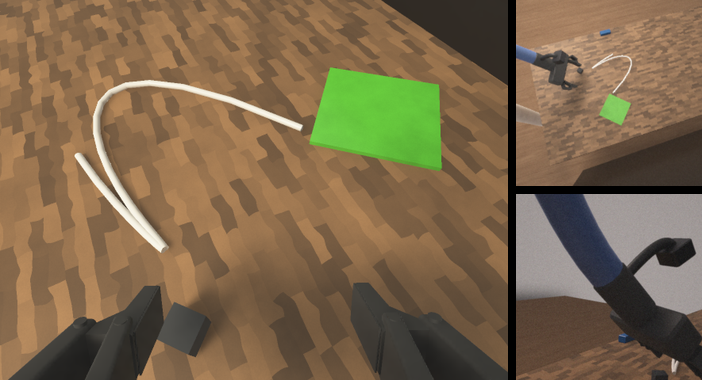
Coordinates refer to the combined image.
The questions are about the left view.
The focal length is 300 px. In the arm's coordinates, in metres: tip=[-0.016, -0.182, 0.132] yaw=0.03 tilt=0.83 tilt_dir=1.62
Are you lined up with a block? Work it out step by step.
Block: pixel (184, 329)
Where the gripper would land if lowered vertically: (258, 320)
Offset right in the picture ≈ -0.040 m
Offset up in the picture ≈ -0.008 m
Picture right, in the arm's axes = (cos(yaw), sin(yaw)) = (cos(0.03), sin(0.03)) = (1.000, 0.030)
Picture up, in the arm's axes = (-sin(yaw), cos(yaw)) = (-0.030, 1.000)
Move = offset right × picture right + offset up × picture up = -0.040 × (1.000, 0.030) + (-0.008) × (-0.030, 1.000) = (-0.040, -0.009) m
Goal = tip + move = (-0.016, -0.182) + (-0.040, -0.009) = (-0.056, -0.191) m
Distance to move = √((-0.040)² + (-0.009)²) = 0.041 m
Lined up (within 0.02 m)? 0.041 ≥ 0.02, so no
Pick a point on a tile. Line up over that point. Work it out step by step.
Tile: pixel (380, 118)
Where the gripper would land if lowered vertically: (258, 320)
Offset right in the picture ≈ 0.112 m
Offset up in the picture ≈ 0.166 m
Picture right, in the arm's axes = (cos(yaw), sin(yaw)) = (cos(0.03), sin(0.03)) = (1.000, 0.030)
Picture up, in the arm's axes = (-sin(yaw), cos(yaw)) = (-0.030, 1.000)
Move = offset right × picture right + offset up × picture up = 0.112 × (1.000, 0.030) + 0.166 × (-0.030, 1.000) = (0.107, 0.169) m
Goal = tip + move = (-0.016, -0.182) + (0.107, 0.169) = (0.091, -0.013) m
Distance to move = √(0.107² + 0.169²) = 0.200 m
Lined up before the move (within 0.02 m)? 0.200 ≥ 0.02, so no
